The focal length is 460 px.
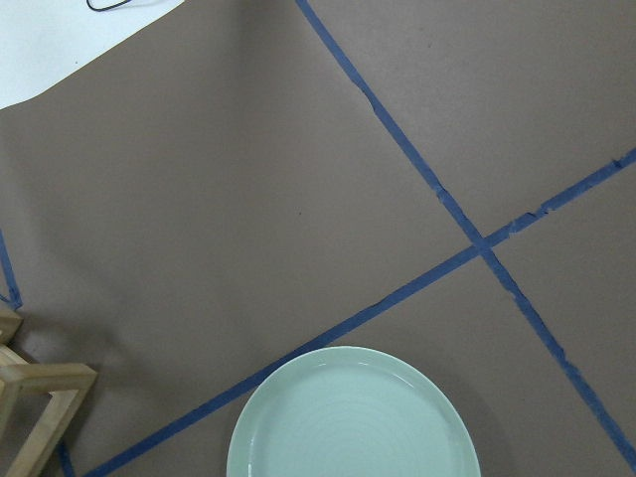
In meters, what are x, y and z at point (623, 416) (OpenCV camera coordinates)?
(0.214, 0.123, 0.323)

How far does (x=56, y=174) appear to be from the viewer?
0.487 m

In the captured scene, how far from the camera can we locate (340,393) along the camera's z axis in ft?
1.194

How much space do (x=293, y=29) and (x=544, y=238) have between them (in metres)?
0.315

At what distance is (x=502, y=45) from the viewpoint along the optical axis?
420 millimetres

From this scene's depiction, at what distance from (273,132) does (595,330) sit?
319 mm

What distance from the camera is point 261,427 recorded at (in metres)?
0.367

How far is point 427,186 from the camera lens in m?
0.398

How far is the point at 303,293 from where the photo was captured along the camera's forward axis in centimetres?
39.6

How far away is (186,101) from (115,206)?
128mm

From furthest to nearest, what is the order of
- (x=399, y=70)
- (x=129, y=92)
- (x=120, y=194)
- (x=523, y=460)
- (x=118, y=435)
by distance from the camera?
1. (x=129, y=92)
2. (x=120, y=194)
3. (x=399, y=70)
4. (x=118, y=435)
5. (x=523, y=460)

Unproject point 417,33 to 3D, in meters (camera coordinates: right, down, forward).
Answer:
(0.095, -0.199, 0.441)

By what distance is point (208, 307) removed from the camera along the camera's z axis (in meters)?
0.411

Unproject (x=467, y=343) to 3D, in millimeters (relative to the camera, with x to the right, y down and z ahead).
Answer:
(115, 79, 358)

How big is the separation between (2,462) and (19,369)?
134 millimetres

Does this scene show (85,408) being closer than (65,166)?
Yes

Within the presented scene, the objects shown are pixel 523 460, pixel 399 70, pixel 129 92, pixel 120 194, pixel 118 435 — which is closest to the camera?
pixel 523 460

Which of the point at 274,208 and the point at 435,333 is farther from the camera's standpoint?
the point at 274,208

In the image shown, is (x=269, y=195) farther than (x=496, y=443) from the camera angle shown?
Yes

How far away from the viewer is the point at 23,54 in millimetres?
698

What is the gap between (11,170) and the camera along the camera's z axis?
0.502 m

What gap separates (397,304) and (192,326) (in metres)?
0.181

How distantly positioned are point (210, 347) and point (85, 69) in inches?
13.88
